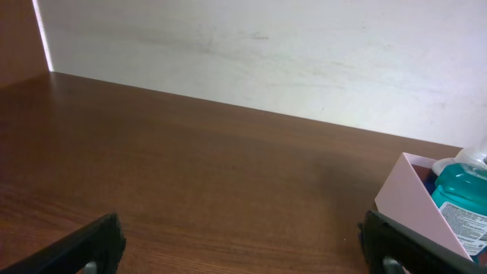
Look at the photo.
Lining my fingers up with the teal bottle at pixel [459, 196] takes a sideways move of 220 millimetres to the right.
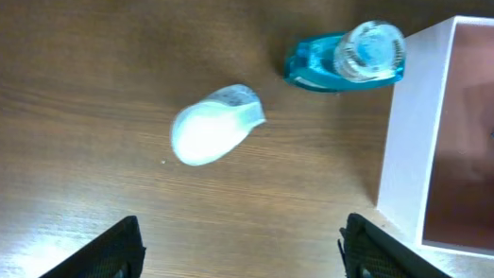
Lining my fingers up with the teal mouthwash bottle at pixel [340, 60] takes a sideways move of 57 millimetres to the right.
